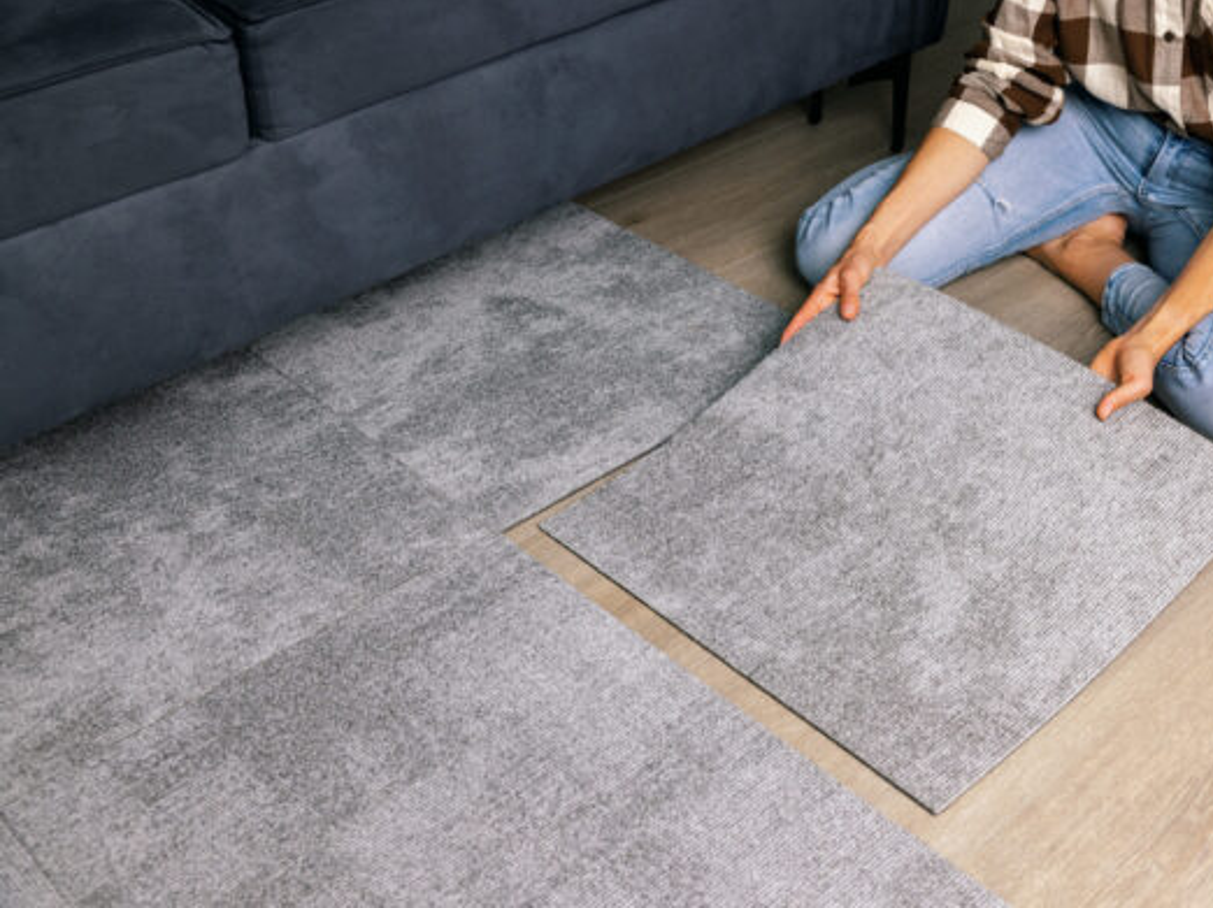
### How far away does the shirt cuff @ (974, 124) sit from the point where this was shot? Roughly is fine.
8 feet.

